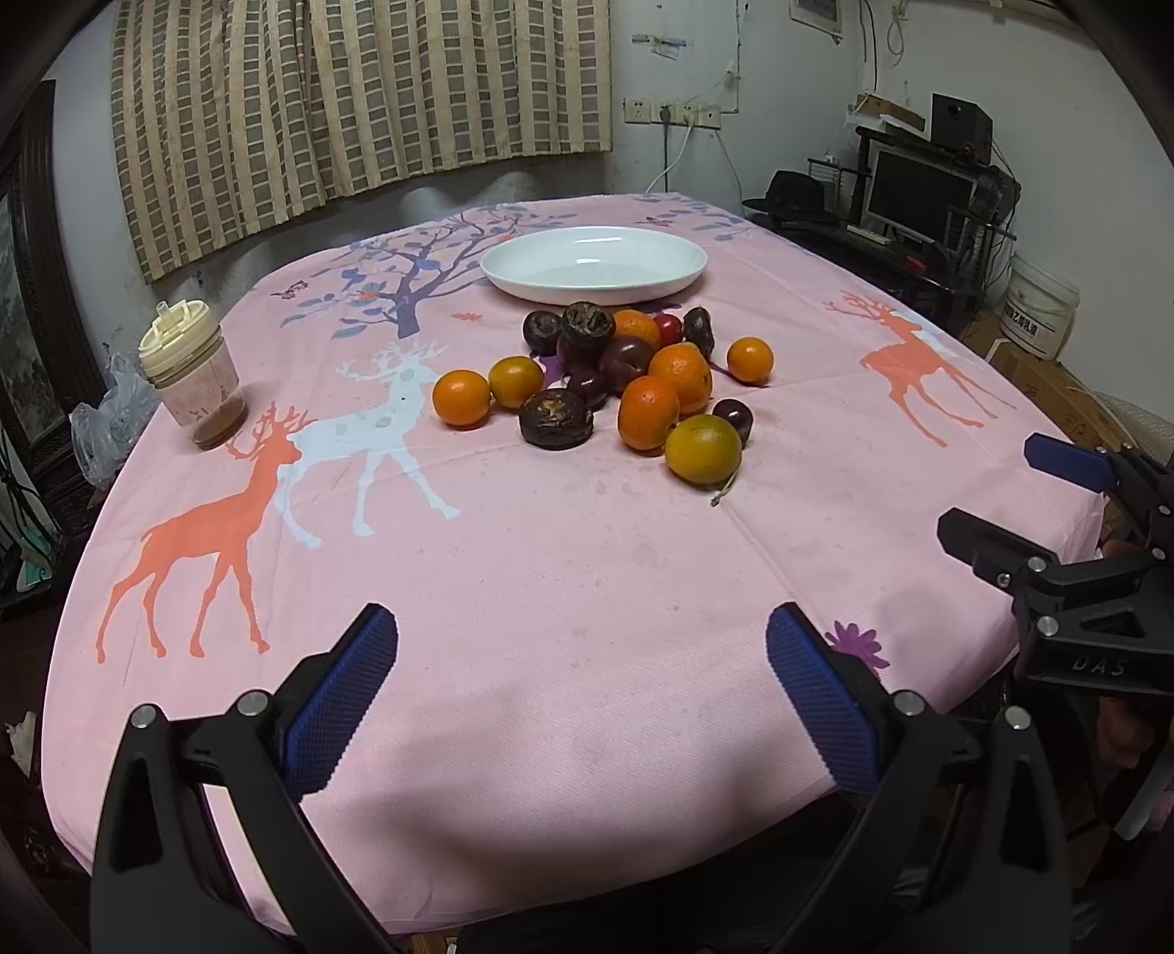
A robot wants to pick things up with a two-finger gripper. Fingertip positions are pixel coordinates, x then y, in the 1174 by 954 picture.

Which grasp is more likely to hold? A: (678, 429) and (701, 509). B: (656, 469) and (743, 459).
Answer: B

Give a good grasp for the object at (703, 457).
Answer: [[646, 460], [755, 467]]

